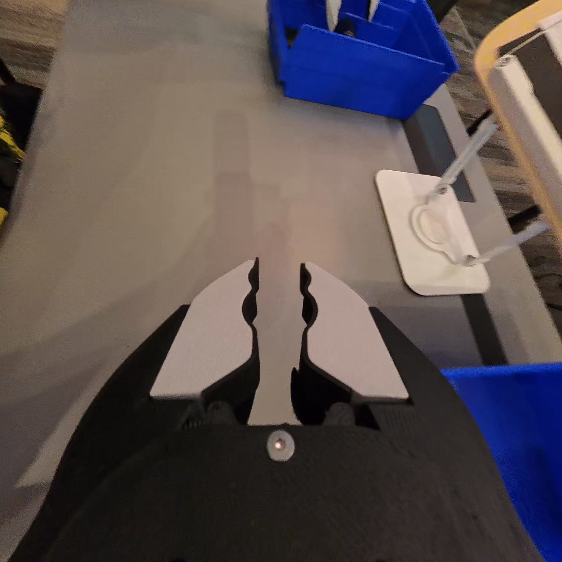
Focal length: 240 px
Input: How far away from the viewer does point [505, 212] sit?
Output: 1754 millimetres
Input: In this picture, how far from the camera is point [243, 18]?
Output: 454 millimetres
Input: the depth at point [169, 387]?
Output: 64 millimetres
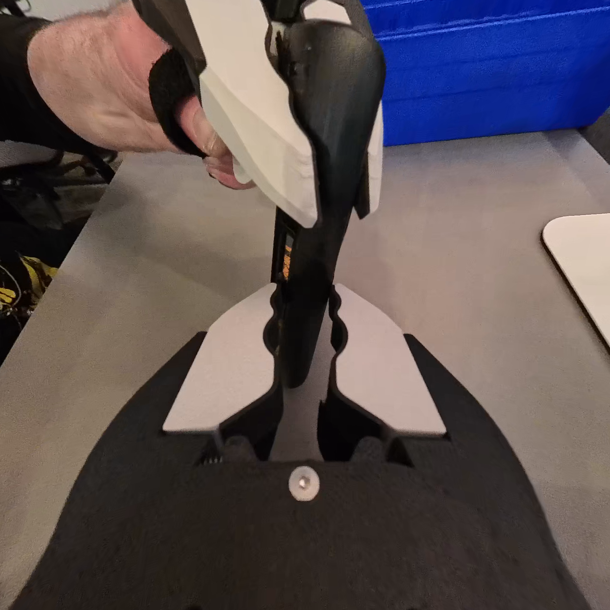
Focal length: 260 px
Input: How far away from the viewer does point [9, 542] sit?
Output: 157 millimetres
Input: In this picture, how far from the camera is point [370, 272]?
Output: 228 millimetres
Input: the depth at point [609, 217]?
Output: 226 millimetres
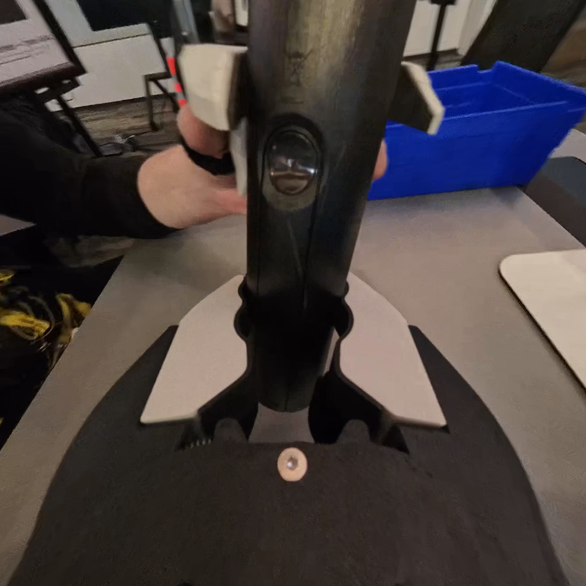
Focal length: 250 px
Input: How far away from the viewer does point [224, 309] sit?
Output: 98 millimetres
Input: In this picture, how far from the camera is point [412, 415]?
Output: 62 millimetres
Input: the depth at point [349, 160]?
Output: 71 millimetres
